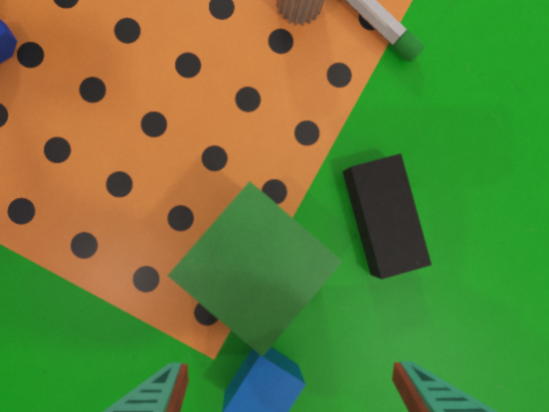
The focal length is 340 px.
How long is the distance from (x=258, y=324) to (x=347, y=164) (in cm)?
8.8

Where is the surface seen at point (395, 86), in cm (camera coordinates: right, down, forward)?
(5.8, -5.7, 16.7)

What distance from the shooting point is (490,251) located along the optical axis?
0.17m

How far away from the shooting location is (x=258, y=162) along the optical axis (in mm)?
158

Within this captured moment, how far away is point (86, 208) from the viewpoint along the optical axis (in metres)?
0.15

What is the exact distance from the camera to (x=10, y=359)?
0.14 metres

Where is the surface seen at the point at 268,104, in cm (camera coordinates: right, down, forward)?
(-0.3, -4.7, 16.0)

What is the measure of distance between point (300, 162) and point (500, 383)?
0.14 meters

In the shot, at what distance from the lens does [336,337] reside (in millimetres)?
157

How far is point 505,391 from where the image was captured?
163 mm

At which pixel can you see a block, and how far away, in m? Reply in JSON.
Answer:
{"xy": [387, 217], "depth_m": 0.149}

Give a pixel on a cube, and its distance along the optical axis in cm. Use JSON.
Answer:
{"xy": [255, 269], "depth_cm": 11.3}

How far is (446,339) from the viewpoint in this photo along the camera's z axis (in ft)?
0.53

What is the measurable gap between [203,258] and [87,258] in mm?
72

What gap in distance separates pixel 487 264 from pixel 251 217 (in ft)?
0.41

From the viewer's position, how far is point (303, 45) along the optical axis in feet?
0.54
